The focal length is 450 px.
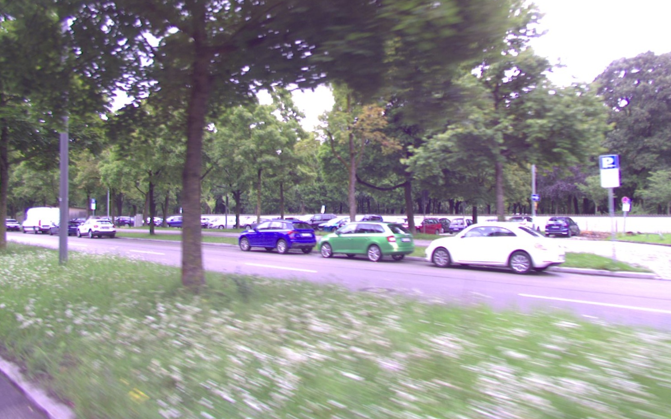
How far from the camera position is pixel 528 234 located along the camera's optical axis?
42.2 ft

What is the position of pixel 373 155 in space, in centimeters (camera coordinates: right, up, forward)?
(228, 314, 2694)

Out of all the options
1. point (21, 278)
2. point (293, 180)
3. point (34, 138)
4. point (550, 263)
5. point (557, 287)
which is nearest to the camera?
point (21, 278)

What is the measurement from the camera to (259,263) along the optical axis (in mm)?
16172

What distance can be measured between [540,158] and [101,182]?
122ft

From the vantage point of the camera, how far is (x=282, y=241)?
2017 centimetres

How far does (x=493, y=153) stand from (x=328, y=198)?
1912 inches

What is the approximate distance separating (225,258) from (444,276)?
370 inches

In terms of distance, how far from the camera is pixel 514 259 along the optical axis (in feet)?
41.7

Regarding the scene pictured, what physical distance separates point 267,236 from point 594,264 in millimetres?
13008

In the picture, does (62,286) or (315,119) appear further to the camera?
(315,119)

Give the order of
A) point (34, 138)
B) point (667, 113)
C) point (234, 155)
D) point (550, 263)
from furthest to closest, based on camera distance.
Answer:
point (667, 113) > point (234, 155) > point (34, 138) > point (550, 263)

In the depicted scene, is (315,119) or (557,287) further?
(315,119)

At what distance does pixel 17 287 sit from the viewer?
27.0 ft

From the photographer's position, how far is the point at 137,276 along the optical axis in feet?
31.2

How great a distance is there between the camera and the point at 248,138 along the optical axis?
26.2 metres

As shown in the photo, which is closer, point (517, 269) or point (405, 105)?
point (405, 105)

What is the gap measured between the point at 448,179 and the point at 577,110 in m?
12.0

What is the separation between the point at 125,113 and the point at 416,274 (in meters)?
8.81

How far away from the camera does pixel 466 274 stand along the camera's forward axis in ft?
43.6

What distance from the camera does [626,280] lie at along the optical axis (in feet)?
39.7

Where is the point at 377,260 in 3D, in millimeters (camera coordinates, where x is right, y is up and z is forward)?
(1522, -1772, 16224)

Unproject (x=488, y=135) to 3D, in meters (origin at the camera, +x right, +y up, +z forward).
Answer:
(5.18, 2.42, 15.01)
